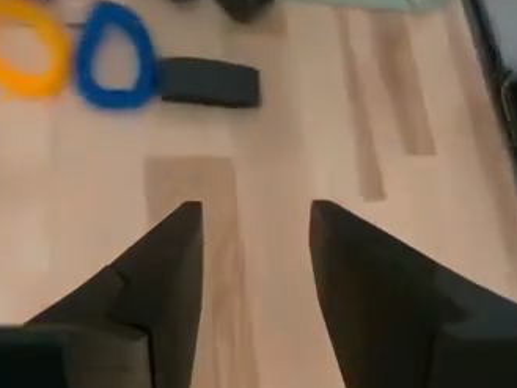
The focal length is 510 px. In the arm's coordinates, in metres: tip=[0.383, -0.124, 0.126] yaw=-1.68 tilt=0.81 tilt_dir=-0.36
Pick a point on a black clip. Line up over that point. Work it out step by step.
Black clip: at (208, 84)
Spot straight below the gripper: (161, 294)
Offset right in the picture ≈ 0.017 m
Offset up in the picture ≈ 0.102 m
Picture right, in the arm's axes = (cos(yaw), sin(yaw)) = (cos(-1.68), sin(-1.68)) = (-0.109, -0.994)
Picture up, in the arm's axes = (-sin(yaw), cos(yaw)) = (0.994, -0.109)
Move = offset right × picture right + offset up × picture up = 0.017 × (-0.109, -0.994) + 0.102 × (0.994, -0.109) = (0.100, -0.028) m
Target = tip + move = (0.383, -0.124) + (0.100, -0.028) = (0.483, -0.152) m
Length of the move = √(0.100² + (-0.028)²) = 0.104 m
Already lined up (within 0.02 m)? 0.104 ≥ 0.02, so no
